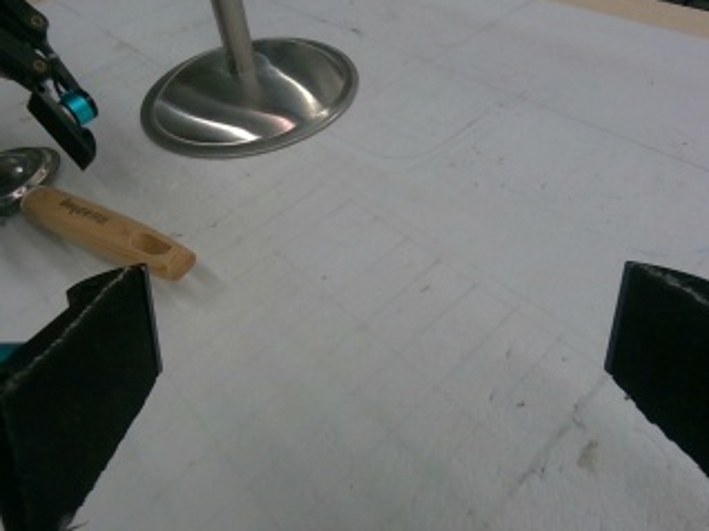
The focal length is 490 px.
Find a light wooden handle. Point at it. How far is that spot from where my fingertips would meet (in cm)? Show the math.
Where the fingertips would meet: at (367, 291), depth ~ 11.2 cm
Light wooden handle: at (108, 233), depth ~ 21.4 cm
Forward = object depth - fingertip depth = 21.4 - 11.2 = 10.2 cm
Right of the fingertips ~ -10.7 cm
Down from the fingertips ~ -2.0 cm
Straight-line distance = sqrt(forward**2 + right**2 + down**2) = sqrt(10.2**2 + (-10.7)**2 + (-2.0)**2) = 14.9 cm
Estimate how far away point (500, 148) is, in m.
0.26
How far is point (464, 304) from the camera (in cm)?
19.9
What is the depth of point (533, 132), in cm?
26.7
